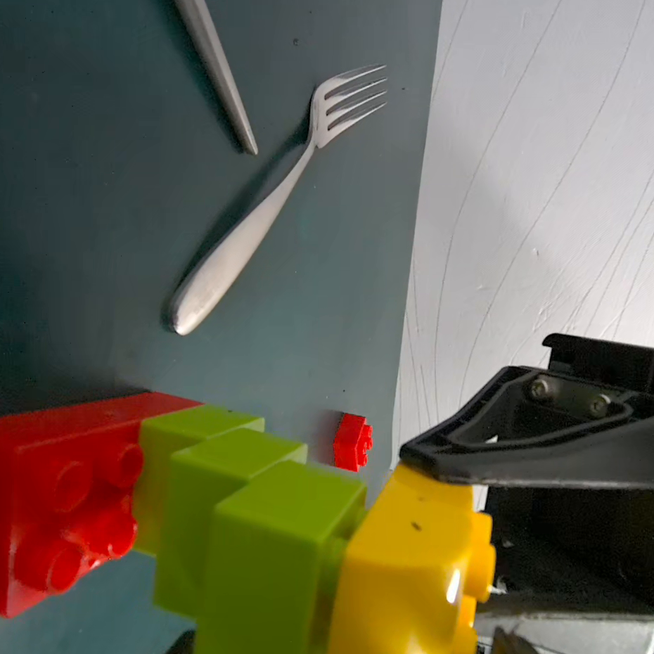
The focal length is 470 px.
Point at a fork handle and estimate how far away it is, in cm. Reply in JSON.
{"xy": [205, 285], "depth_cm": 16.1}
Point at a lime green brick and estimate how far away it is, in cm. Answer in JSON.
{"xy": [280, 531], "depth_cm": 7.3}
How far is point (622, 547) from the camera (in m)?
0.15
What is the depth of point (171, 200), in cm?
14.2
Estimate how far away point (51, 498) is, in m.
0.09
